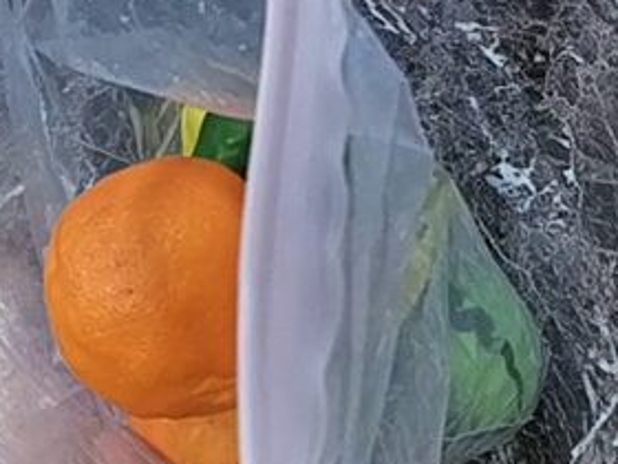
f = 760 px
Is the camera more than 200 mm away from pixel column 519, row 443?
yes
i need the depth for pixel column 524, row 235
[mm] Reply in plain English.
Approximately 402 mm.
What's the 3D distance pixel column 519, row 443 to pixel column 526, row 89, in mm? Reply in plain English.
I'd say 216 mm.
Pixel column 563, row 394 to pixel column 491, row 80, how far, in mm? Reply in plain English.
Somewhere around 198 mm.
